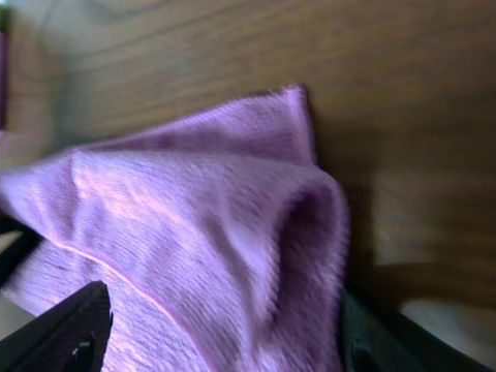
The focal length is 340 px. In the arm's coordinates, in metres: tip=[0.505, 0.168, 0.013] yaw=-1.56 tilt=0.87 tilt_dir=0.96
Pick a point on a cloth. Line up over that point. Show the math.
Cloth: pixel (188, 212)
Spot straight below the gripper: (241, 300)
Offset right in the picture ≈ -0.024 m
Offset up in the picture ≈ 0.025 m
Picture right, in the arm's axes = (cos(yaw), sin(yaw)) = (cos(-1.56), sin(-1.56)) = (0.011, -1.000)
Picture up, in the arm's axes = (-sin(yaw), cos(yaw)) = (1.000, 0.011)
Move = offset right × picture right + offset up × picture up = -0.024 × (0.011, -1.000) + 0.025 × (1.000, 0.011) = (0.025, 0.024) m
New position = tip + move = (0.505, 0.168) + (0.025, 0.024) = (0.530, 0.192) m
Length of the move = √(0.025² + 0.024²) = 0.035 m
Already lined up (within 0.02 m)? 0.035 ≥ 0.02, so no
